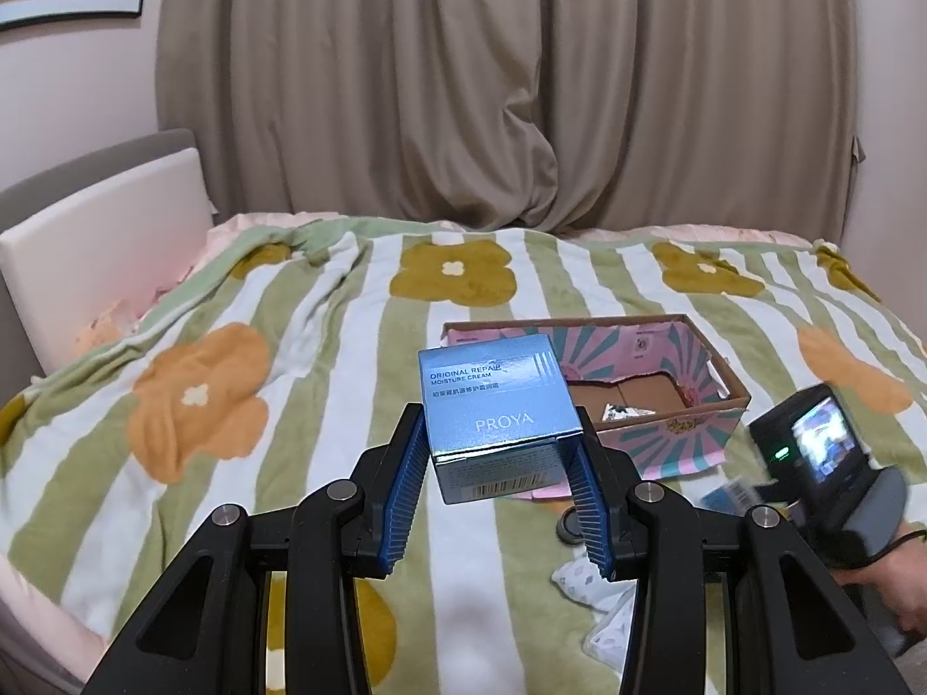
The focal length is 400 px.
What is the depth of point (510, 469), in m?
0.112
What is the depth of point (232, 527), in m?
0.067
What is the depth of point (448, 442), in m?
0.108
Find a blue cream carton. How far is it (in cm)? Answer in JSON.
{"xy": [504, 432], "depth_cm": 10.8}
